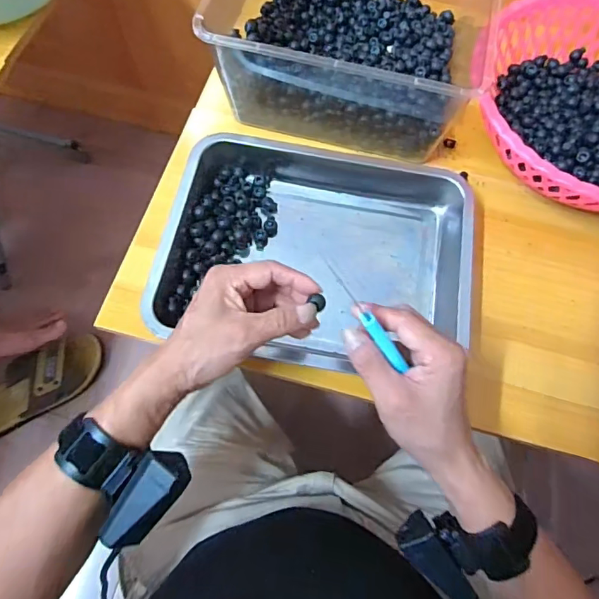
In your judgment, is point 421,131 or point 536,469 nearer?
point 421,131

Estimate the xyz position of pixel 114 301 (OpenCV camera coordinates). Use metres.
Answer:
(-0.197, 0.000, 0.516)

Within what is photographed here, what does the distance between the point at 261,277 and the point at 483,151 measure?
0.379m

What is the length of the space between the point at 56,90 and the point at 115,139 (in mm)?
189

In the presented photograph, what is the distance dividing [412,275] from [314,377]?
0.508ft

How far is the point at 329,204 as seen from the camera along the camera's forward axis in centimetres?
55.8

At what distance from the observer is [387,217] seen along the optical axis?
0.551 metres

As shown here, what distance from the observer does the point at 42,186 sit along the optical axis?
125.7 centimetres

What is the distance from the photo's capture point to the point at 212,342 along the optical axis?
13.97 inches

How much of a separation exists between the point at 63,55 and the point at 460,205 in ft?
3.485

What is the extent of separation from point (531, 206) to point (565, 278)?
97 mm

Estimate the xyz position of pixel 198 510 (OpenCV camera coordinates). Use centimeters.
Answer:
(-10.8, 22.4, 53.3)

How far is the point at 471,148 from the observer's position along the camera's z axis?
1.941 feet

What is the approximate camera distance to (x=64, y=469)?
352 millimetres

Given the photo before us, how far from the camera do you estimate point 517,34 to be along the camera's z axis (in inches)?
22.11

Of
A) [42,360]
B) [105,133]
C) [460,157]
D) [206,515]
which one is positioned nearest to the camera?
[206,515]

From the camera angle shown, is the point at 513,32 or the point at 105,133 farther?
the point at 105,133

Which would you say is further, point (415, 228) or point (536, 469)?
point (536, 469)

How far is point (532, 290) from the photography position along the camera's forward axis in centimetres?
53.0

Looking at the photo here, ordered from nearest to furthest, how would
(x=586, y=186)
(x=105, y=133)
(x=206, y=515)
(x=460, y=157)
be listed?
(x=586, y=186), (x=206, y=515), (x=460, y=157), (x=105, y=133)

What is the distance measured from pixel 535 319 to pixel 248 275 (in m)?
0.333

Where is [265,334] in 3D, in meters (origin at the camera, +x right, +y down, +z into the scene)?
(-0.025, 0.025, 0.362)

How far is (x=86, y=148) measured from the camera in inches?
51.34
